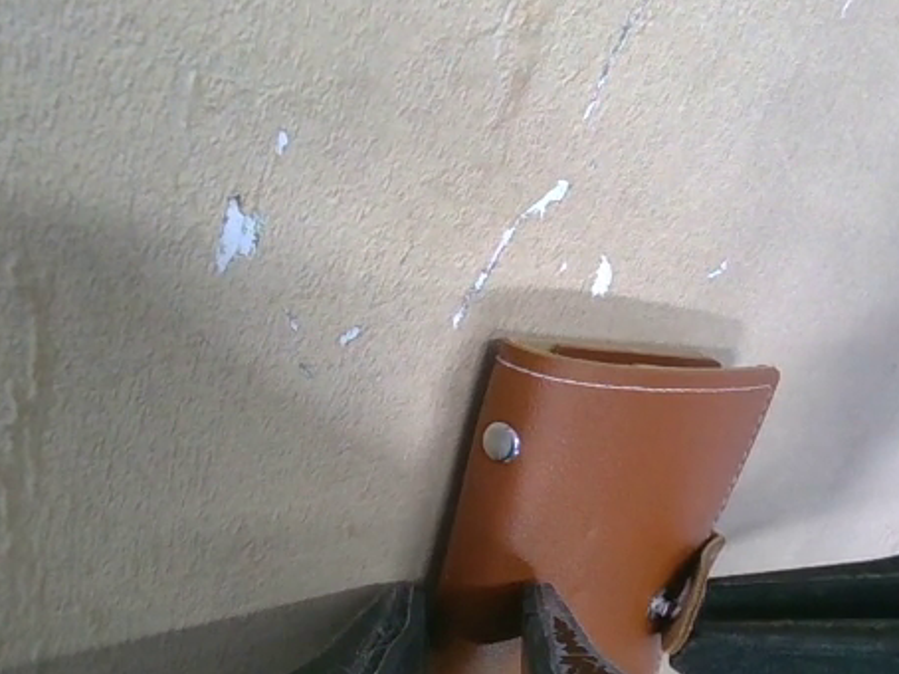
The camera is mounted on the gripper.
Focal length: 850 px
Q: How far is it, along the gripper's heading, from the fingertips to the small rivet at (501, 443)?
A: 1.6 centimeters
Q: How far left or right of the fingertips is the small rivet at (501, 443)?
A: 0.5 centimeters right
